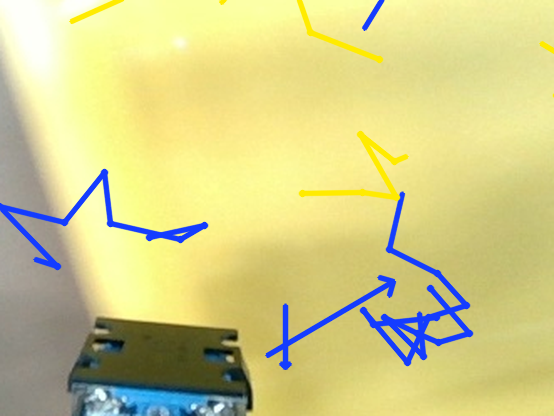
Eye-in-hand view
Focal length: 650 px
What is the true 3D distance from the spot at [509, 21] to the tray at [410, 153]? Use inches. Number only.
2.0

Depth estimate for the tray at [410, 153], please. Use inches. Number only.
8.6

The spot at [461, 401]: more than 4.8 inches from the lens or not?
Yes.

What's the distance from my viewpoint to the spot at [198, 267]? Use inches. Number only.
8.6

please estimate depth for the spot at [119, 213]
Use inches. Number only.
7.7

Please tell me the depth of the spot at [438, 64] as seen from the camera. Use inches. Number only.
8.4

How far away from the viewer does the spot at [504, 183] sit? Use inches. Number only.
8.9

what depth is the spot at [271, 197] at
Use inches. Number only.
8.5

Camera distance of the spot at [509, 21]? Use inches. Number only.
8.4

